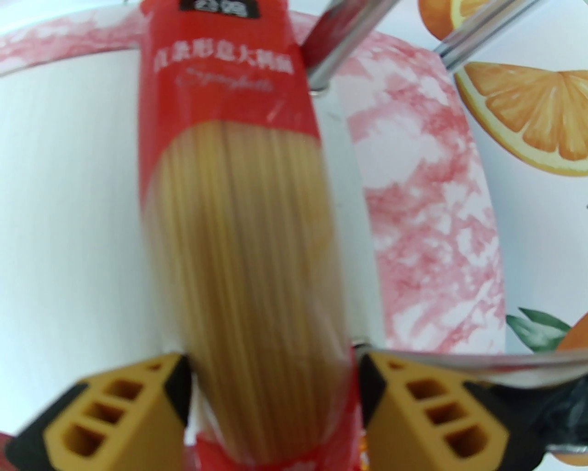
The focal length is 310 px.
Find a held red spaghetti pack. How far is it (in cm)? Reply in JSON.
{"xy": [238, 230], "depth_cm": 9.6}
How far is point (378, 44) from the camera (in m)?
0.291
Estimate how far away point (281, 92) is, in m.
0.113
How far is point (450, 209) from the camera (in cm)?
27.0
